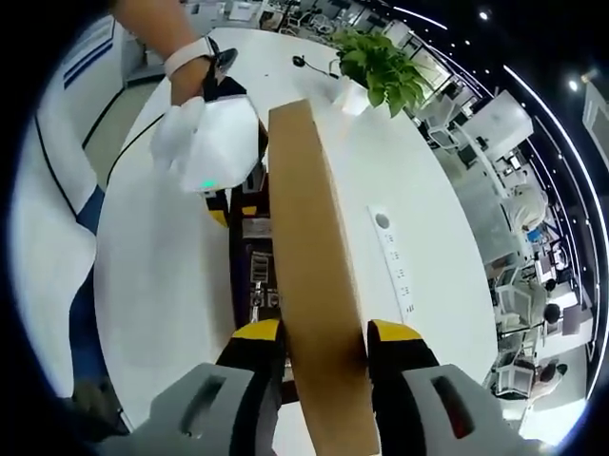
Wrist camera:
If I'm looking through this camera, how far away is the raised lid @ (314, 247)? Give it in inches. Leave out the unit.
4.5
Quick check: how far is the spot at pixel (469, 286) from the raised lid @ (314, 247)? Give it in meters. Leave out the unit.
0.701
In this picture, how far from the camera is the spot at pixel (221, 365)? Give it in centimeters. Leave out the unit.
6.1
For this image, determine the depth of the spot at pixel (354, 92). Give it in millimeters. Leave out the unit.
529
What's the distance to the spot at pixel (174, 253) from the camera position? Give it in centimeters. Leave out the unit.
25.2
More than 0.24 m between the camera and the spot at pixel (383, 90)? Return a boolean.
true
